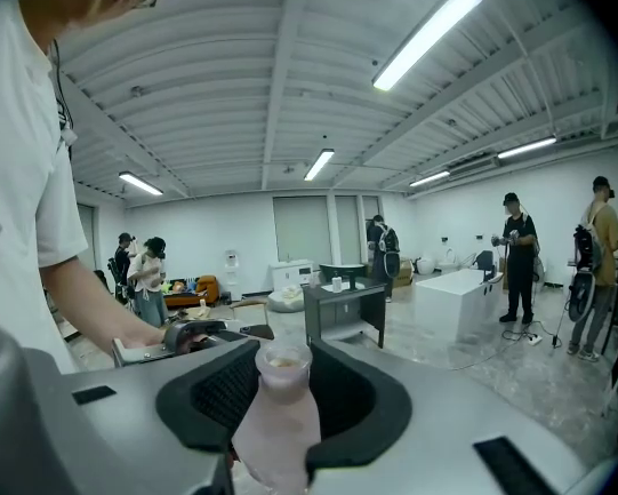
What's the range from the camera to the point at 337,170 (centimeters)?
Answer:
428.2 cm from the camera.
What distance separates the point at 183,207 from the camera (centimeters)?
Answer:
I'd say 379.5 cm.
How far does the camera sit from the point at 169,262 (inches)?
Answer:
I'd estimate 141.7 in.
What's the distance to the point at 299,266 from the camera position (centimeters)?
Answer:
It's 429.8 cm away.
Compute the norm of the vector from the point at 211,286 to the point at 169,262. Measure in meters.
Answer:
approx 1.506 m
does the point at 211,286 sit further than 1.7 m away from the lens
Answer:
Yes
